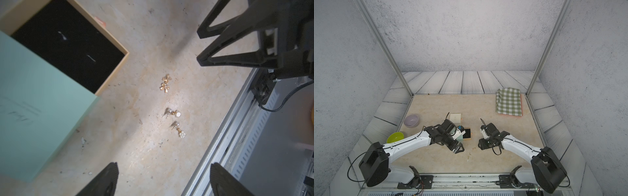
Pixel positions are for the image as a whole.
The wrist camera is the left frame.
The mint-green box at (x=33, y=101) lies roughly 0.121 meters from the fingertips.
